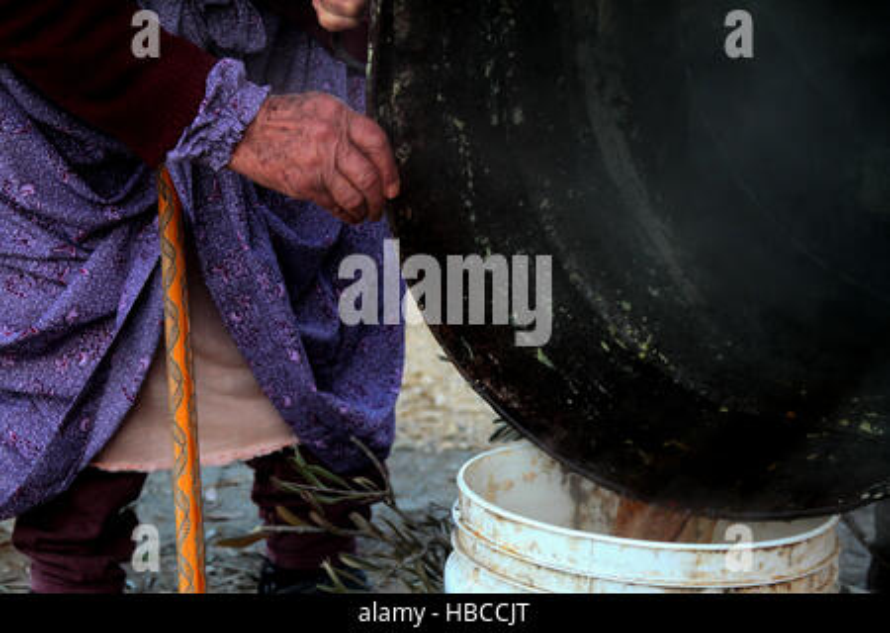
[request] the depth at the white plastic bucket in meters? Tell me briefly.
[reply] Roughly 1.24 m.
